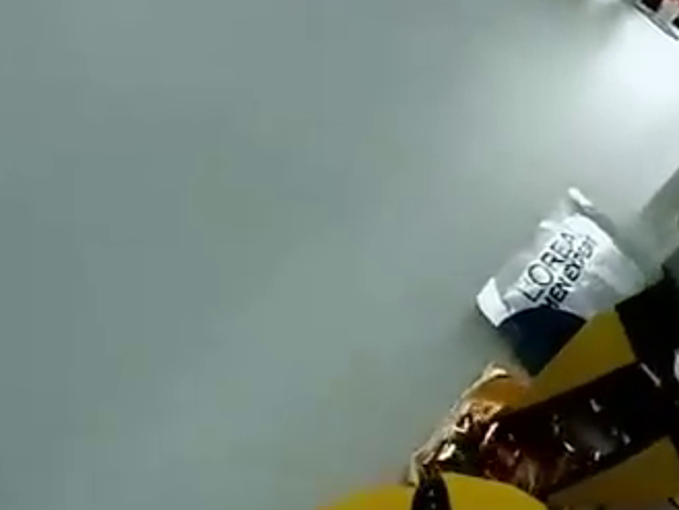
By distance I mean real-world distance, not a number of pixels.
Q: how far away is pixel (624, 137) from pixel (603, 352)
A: Roughly 25.2 cm in a straight line.
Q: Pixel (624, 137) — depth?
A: Depth: 28.2 cm.
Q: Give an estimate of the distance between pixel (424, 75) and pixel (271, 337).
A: Just about 19.5 cm.
